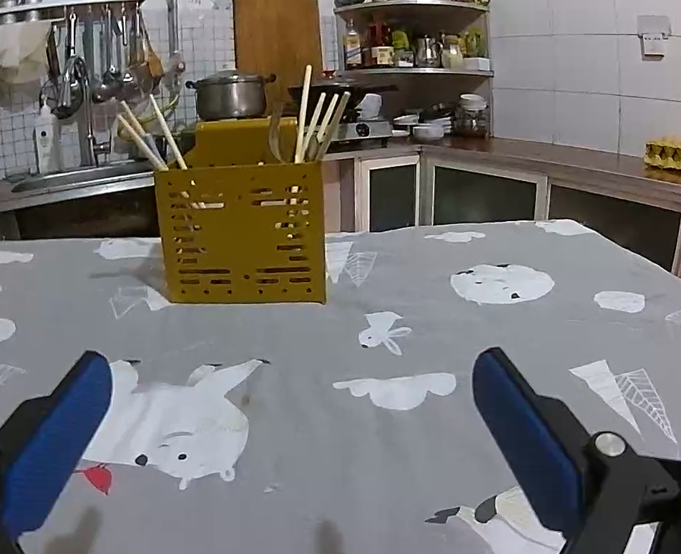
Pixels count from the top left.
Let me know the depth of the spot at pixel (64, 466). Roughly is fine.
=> 7 cm
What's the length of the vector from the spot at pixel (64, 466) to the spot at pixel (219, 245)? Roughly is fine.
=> 33 cm
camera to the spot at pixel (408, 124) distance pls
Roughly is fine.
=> 203 cm
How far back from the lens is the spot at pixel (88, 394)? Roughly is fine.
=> 9 cm
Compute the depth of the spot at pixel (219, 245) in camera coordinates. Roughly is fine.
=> 39 cm
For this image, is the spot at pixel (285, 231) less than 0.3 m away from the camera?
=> No
